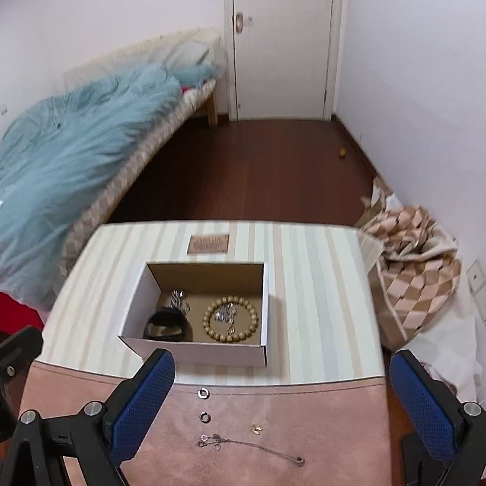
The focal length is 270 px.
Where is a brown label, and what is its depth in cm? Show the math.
Pixel: (212, 242)
Endpoints: (188, 244), (228, 243)
Size in pixels = sqrt((228 - 188)^2 + (244 - 243)^2) = 40 px
Physical size ≈ 7.4 cm
Depth = focal length * physical size / size in pixels = 270 * 7.4 / 40 = 50.0 cm
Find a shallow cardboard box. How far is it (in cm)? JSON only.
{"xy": [205, 283], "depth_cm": 37.7}
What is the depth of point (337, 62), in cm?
167.5
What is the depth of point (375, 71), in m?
1.13
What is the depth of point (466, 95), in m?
0.54
